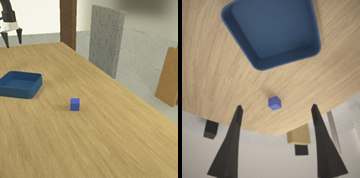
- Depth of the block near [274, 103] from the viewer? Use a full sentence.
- In camera coordinates, the block near [274, 103] has a depth of 54.8 centimetres.
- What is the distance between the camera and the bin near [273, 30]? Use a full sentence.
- Measured from the camera, the bin near [273, 30] is 31.5 centimetres away.
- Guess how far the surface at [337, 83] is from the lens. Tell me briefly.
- The depth at the surface at [337, 83] is 49.9 centimetres.
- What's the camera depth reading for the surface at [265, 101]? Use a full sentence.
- From where the picture was taken, the surface at [265, 101] is about 60.9 centimetres away.
